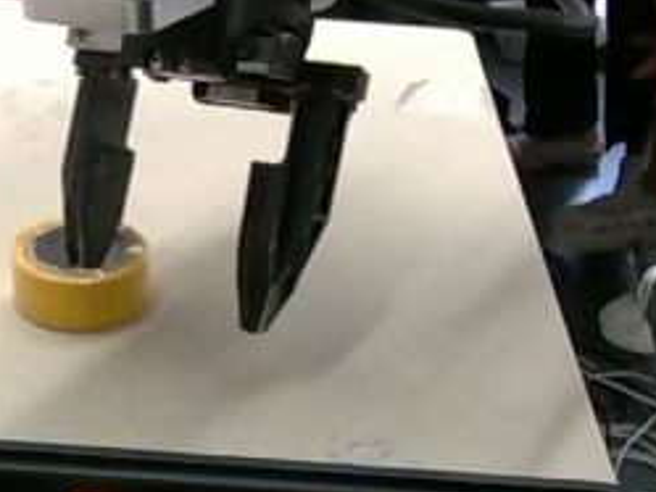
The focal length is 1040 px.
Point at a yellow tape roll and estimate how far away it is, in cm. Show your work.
Position in the image: (77, 301)
Endpoints: (11, 276), (146, 276)
Span in pixels = 146 - 11 = 135 px
Actual span ≈ 4.5 cm
Distance = focal length × actual span / span in pixels = 1040 × 4.5 / 135 = 34.7 cm
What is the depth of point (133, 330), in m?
0.356
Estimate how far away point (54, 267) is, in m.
0.353
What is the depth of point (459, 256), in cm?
40.7
